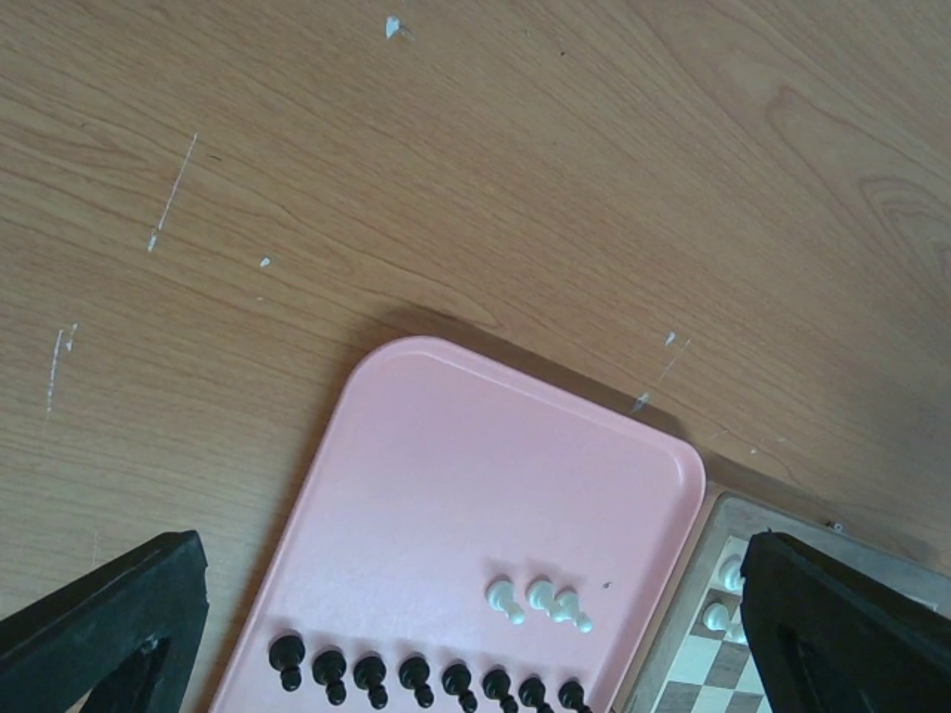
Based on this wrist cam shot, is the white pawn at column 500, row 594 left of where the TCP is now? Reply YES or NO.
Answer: NO.
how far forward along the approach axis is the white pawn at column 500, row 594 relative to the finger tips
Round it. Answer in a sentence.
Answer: Only counting the approach direction, the white pawn at column 500, row 594 is forward of the fingertip plane by 15 centimetres.
